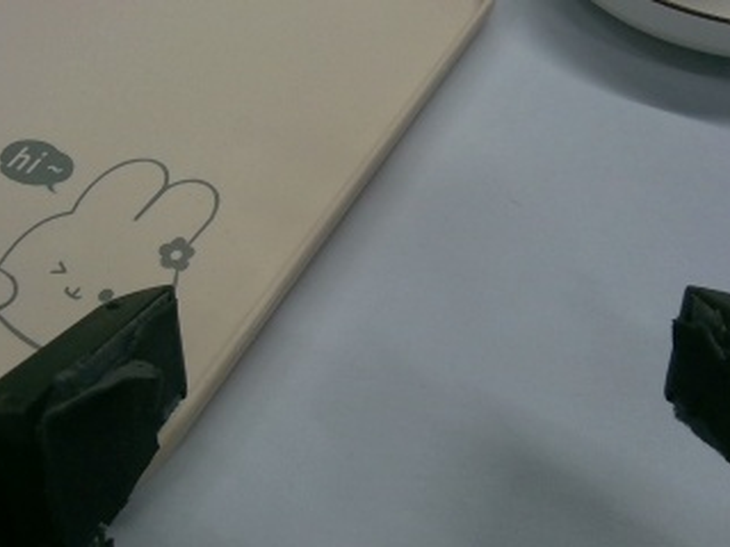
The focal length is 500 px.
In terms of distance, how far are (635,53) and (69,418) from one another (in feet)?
0.750

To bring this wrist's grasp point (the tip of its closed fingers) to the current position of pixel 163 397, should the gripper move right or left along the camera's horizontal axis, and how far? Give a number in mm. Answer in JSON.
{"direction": "left", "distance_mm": 46}

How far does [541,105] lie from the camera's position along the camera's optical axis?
18.7cm

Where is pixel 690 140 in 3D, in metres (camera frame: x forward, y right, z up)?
(0.174, 0.117, 0.048)

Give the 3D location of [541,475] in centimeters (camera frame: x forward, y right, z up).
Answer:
(12.4, 4.5, -5.1)

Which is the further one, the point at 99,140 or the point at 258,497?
the point at 99,140

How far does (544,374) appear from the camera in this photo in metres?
0.136

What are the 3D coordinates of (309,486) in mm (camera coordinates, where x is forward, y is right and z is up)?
(126, -14, -55)

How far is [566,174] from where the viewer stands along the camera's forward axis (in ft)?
0.557

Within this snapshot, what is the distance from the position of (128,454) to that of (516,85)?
0.602 ft

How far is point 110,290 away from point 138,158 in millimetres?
54

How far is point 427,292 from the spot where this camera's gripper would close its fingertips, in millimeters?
39

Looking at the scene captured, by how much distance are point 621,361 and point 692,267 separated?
4.1 cm

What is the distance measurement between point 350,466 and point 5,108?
195 millimetres

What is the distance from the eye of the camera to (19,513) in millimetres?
59

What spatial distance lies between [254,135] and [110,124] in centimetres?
5.8

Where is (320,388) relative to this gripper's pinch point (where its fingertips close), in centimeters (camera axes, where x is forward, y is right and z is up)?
(2.7, -2.5, -2.4)

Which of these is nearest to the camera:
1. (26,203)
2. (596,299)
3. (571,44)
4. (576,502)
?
(576,502)

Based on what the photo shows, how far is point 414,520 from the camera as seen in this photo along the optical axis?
0.121 m

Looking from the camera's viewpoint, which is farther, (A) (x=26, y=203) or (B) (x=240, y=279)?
(A) (x=26, y=203)

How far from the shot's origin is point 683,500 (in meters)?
0.119

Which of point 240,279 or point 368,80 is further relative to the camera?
point 368,80

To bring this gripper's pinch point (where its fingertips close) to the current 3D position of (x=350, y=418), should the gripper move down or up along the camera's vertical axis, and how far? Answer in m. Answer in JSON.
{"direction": "down", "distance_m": 0.031}

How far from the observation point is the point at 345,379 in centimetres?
13.9

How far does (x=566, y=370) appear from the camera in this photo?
5.37 inches

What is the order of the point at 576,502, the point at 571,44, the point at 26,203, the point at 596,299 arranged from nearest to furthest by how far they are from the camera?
the point at 576,502 → the point at 596,299 → the point at 26,203 → the point at 571,44

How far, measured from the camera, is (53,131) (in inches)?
7.54
